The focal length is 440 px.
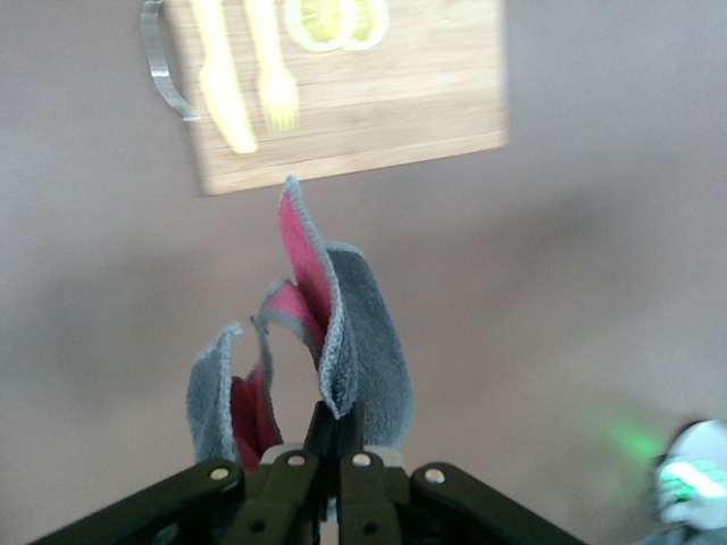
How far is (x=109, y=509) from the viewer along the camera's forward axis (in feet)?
0.32

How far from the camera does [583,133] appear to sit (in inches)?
21.93

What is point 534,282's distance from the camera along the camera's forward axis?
0.59m

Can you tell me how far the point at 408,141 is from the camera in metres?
0.46

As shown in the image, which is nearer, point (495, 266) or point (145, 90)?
point (145, 90)

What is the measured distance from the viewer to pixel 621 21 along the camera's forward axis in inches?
21.18

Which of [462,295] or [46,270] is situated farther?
[462,295]

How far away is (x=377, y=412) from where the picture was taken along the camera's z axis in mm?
177

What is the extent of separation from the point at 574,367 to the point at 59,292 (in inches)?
25.69

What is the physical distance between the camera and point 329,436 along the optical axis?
0.450 feet

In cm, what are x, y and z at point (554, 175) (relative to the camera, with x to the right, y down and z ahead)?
(23.8, -12.9, 55.6)

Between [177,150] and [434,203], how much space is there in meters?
0.27

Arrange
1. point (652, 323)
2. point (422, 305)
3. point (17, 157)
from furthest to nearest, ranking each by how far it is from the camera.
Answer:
point (652, 323), point (422, 305), point (17, 157)

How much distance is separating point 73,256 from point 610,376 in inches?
29.01

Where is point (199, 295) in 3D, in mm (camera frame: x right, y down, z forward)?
(-163, 18, 427)

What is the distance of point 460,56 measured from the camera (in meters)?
0.46

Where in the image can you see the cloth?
(357, 341)

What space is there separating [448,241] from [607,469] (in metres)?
0.55
